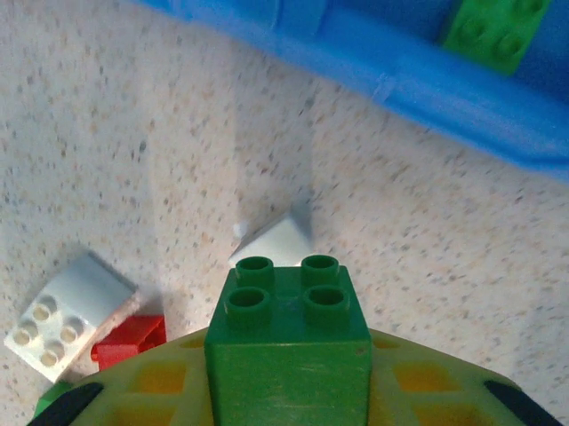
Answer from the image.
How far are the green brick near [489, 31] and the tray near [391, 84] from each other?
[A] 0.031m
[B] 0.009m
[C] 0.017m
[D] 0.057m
D
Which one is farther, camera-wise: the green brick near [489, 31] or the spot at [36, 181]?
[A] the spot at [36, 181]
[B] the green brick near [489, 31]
A
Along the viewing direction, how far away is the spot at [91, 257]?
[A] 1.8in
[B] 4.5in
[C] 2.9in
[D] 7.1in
D
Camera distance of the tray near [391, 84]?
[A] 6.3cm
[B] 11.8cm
B
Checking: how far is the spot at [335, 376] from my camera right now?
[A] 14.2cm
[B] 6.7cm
B
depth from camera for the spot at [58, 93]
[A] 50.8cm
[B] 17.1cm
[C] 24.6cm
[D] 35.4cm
B
